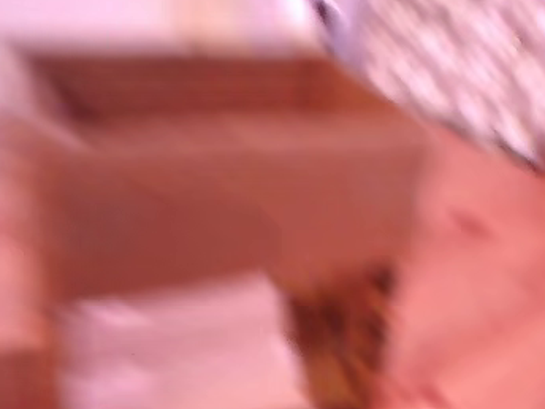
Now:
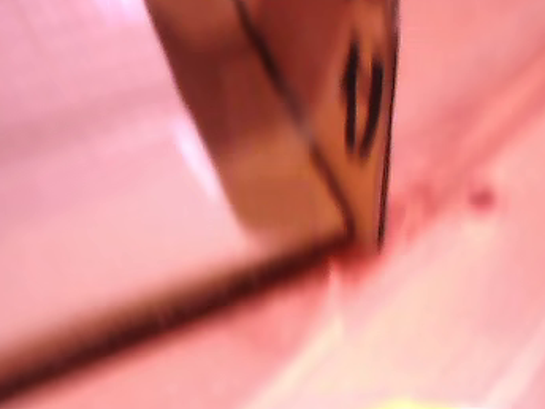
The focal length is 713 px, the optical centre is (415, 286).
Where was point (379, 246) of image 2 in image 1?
out of view
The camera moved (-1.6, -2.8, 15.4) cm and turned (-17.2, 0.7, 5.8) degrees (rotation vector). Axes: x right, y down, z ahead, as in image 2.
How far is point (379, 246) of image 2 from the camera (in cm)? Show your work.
Same point in image 1: out of view, so can't triangulate
Depth: about 21.4 cm
